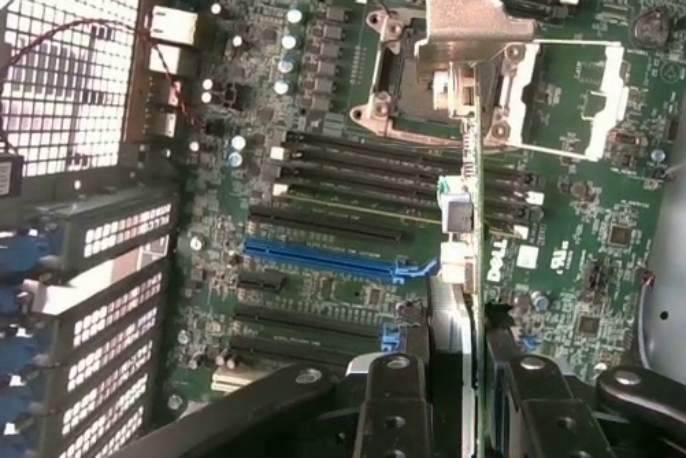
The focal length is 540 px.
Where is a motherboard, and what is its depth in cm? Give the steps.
Pixel: (323, 147)
Edge pixels: (185, 145), (659, 204)
Apparent size = √((659 − 185)² + (204 − 145)²) = 478 px
Physical size ≈ 28.2 cm
Depth = focal length × physical size / apparent size = 540 × 28.2 / 478 = 31.9 cm
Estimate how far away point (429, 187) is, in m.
0.319
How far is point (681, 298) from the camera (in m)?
0.350
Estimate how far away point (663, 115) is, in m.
0.323
